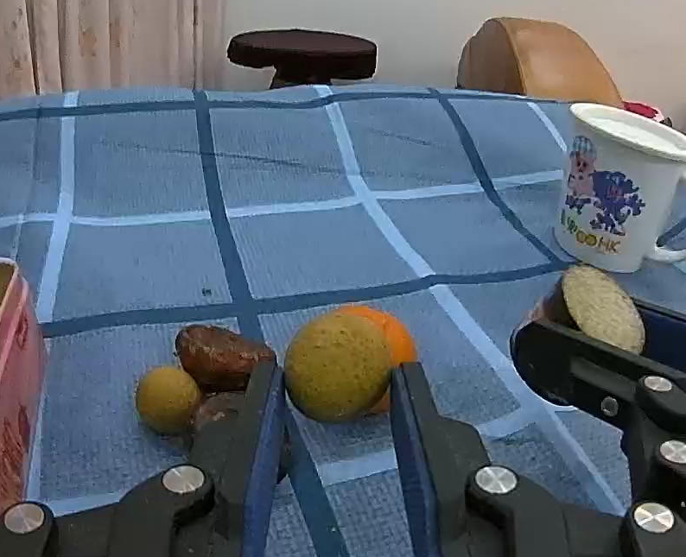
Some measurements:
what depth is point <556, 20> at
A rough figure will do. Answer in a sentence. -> Relative to the camera, point <556, 20> sits at a depth of 2.12 m.
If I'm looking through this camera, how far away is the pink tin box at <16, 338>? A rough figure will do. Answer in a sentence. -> The camera's distance to the pink tin box at <16, 338> comes out to 0.18 m.
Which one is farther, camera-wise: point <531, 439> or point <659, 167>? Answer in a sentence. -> Between point <531, 439> and point <659, 167>, the object deeper in the scene is point <659, 167>.
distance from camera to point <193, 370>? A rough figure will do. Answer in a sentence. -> Relative to the camera, point <193, 370> sits at a depth of 0.20 m.
